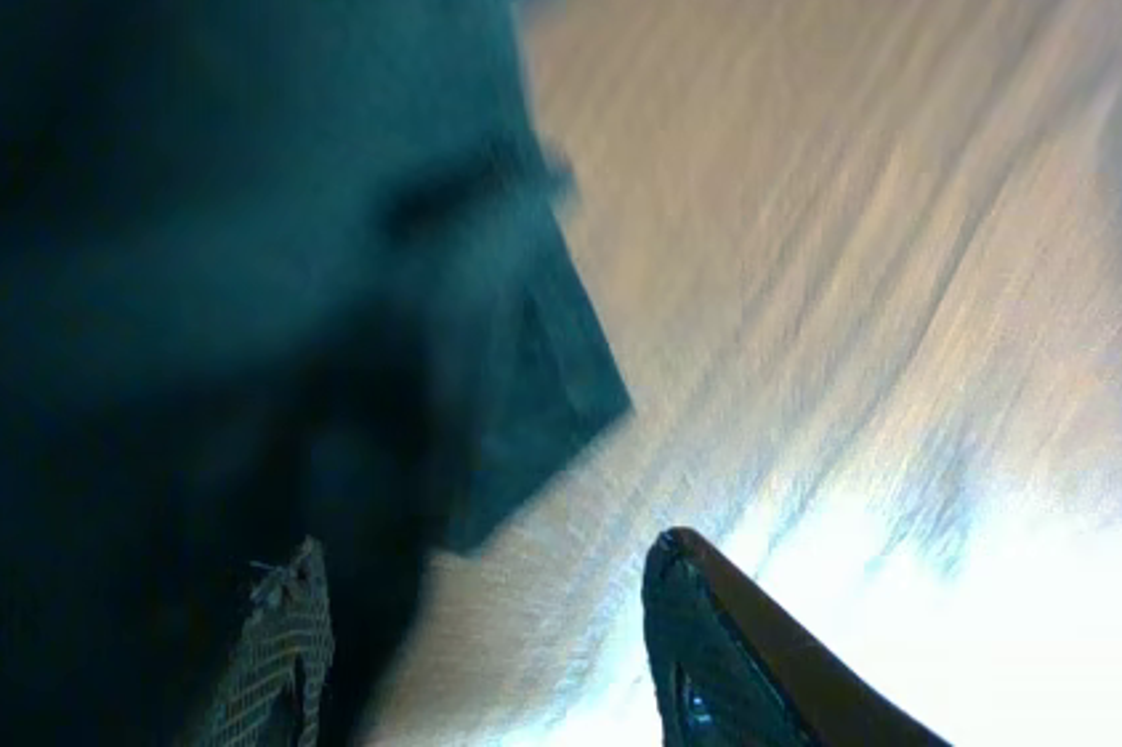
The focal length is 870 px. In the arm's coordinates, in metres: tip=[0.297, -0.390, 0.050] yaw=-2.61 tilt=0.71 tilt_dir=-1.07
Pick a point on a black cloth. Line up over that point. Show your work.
Black cloth: pixel (30, 190)
Where the gripper would land: (472, 546)
Error right in the image: about -0.077 m
Error up in the image: about 0.058 m
Image right, in the arm's axes = (cos(yaw), sin(yaw)) = (cos(-2.61), sin(-2.61)) = (-0.862, -0.507)
Image up, in the arm's axes = (-sin(yaw), cos(yaw)) = (0.507, -0.862)
Move = error right * image right + error up * image up = -0.077 * (-0.862, -0.507) + 0.058 * (0.507, -0.862) = (0.096, -0.011) m
New position = tip + move = (0.297, -0.390) + (0.096, -0.011) = (0.393, -0.401) m
Distance to move = sqrt(0.096^2 + (-0.011)^2) = 0.097 m
Lined up already (within 0.02 m)? 0.097 >= 0.02, so no
